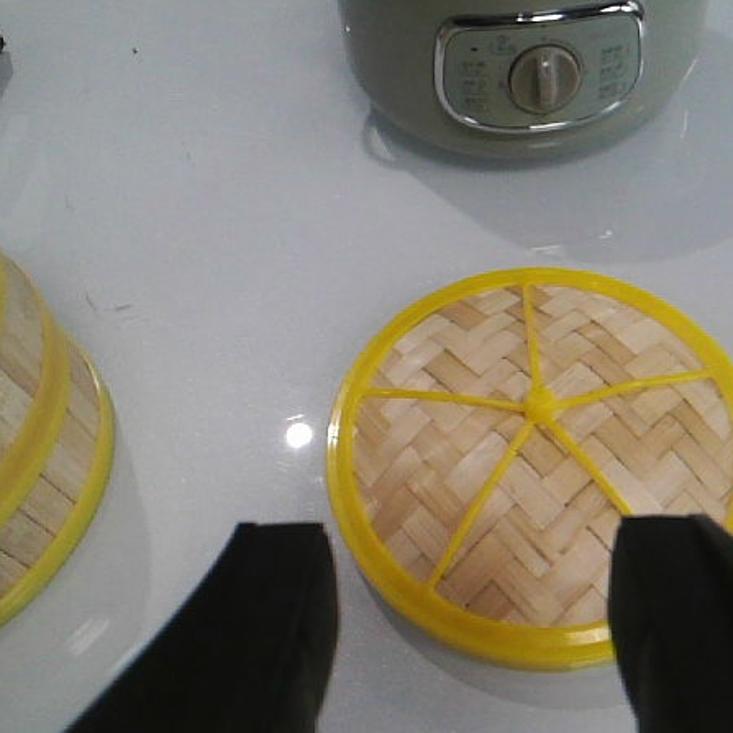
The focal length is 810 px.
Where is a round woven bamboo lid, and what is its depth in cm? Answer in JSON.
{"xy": [532, 407], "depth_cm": 39.4}
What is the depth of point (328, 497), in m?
0.405
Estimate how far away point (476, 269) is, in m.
0.502
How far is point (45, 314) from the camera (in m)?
0.415
